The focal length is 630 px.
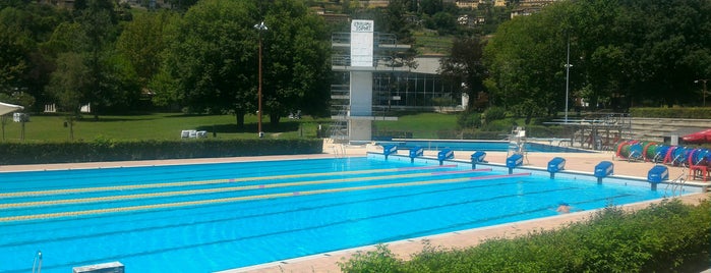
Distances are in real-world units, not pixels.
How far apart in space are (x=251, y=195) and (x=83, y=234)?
6359mm

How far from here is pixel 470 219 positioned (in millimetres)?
14992

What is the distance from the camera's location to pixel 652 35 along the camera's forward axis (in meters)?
50.8

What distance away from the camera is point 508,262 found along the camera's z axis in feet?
20.8

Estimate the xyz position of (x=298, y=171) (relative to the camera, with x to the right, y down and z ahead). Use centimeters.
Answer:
(-228, 141, 2544)

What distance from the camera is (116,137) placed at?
39.7 m

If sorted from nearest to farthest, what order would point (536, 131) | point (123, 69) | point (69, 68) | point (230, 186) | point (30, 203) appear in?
point (30, 203), point (230, 186), point (536, 131), point (69, 68), point (123, 69)

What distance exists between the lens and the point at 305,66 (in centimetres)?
4916

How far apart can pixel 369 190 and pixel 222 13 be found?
34756 mm

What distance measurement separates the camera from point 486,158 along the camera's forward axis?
3009 centimetres

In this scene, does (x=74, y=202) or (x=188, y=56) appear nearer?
(x=74, y=202)

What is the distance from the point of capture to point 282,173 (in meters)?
24.6

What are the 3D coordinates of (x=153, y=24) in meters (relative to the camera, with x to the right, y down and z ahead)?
(-23.30, -12.82, 73.00)

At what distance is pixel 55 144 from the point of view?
25.4 metres

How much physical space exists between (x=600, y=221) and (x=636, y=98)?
51.0 metres

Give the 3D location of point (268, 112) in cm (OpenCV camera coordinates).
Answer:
(-685, -187, 4969)

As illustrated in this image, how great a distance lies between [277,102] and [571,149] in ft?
72.7

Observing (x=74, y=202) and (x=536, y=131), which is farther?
(x=536, y=131)

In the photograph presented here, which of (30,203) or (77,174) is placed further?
(77,174)

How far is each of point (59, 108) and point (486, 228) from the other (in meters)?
60.6

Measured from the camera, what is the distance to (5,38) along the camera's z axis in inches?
2373

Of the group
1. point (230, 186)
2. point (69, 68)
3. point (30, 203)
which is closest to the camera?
point (30, 203)

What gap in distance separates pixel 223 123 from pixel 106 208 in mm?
39369
